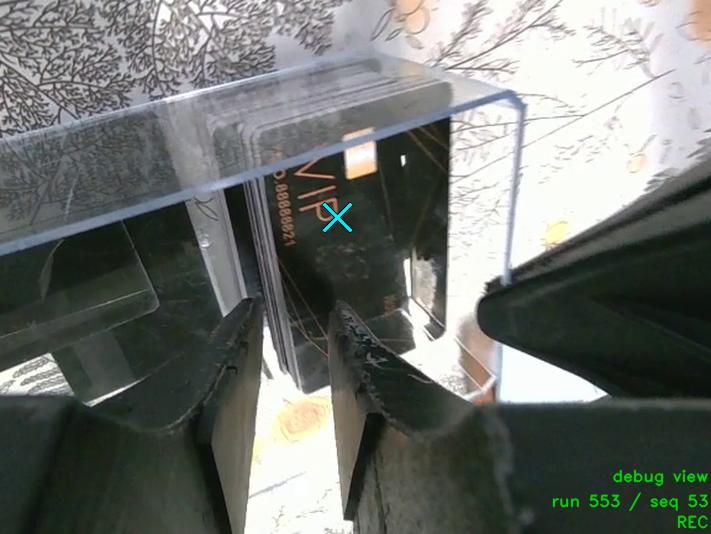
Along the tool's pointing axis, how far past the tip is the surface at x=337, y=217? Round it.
Ignoring sideways offset, the surface at x=337, y=217 is ahead of the fingertips along the approach axis by 0.01 m.
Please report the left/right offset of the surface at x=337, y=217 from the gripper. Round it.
To line the gripper up with the surface at x=337, y=217, it needs to move 0.01 m to the right.
